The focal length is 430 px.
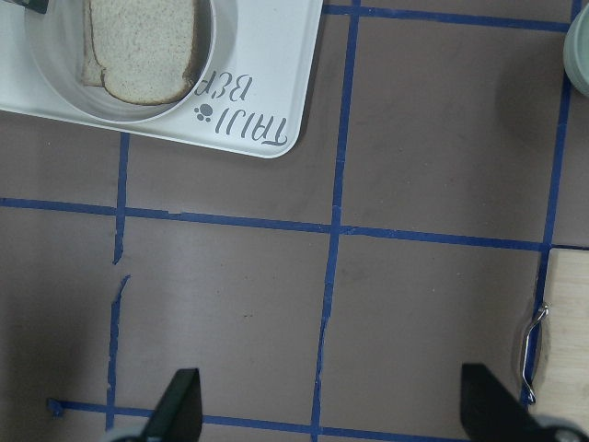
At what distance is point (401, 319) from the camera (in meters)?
0.491

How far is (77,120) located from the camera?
48.4 centimetres

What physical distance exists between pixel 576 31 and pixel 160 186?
457mm

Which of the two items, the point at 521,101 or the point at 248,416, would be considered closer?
the point at 521,101

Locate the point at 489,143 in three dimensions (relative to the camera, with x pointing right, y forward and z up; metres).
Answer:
(0.212, 0.471, 0.086)

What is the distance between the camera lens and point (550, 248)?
1.569 feet

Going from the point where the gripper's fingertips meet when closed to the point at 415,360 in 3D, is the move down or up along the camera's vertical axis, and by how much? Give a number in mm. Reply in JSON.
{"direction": "down", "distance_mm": 104}

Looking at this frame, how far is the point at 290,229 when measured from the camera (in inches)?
19.18

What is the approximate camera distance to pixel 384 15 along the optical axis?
46.4 cm

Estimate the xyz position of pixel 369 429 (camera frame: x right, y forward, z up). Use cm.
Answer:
(8.6, 50.4, -24.6)

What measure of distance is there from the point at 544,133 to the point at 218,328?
0.426 metres

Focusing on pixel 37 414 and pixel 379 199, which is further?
pixel 37 414

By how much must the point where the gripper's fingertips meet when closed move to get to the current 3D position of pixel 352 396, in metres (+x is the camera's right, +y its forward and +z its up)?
(0.053, 0.341, -0.148)

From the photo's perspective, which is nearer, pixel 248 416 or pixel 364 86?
pixel 364 86

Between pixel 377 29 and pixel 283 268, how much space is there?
28.3 cm

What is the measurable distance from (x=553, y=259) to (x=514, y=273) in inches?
1.69

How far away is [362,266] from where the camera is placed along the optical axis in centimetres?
48.8

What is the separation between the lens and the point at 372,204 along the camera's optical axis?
48.1 cm

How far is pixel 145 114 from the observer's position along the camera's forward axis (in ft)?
1.556

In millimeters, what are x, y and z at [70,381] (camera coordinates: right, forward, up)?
(-270, 509, -192)

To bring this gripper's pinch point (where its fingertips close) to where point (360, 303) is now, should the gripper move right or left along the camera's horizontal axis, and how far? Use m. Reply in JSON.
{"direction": "right", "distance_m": 0.062}

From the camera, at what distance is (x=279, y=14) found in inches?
18.36

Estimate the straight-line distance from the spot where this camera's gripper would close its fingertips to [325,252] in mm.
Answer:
329

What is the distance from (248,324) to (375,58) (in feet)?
1.086

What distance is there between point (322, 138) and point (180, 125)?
0.524 ft
